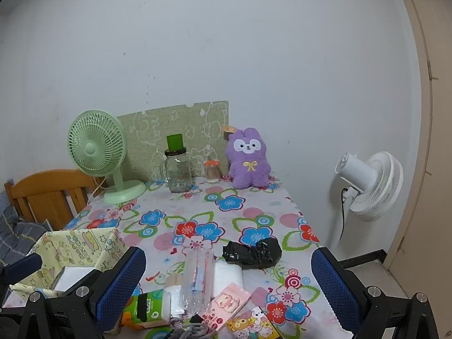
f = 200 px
toward the purple plush at x=245, y=152, the camera-relative depth direction for the pink packet at x=229, y=301: farther
For the white floor fan at x=375, y=181 to get to the purple plush at x=245, y=152, it must be dragged across the image to the left.
toward the pink packet at x=229, y=301, the camera-relative depth direction for the white floor fan at x=375, y=181: closer
With the white floor fan at x=375, y=181 as the reference, the pink packet at x=229, y=301 lies to the left in the picture.
Sliding the pink packet at x=229, y=301 over to the purple plush at x=245, y=152 would move it in the image in this vertical direction: up.
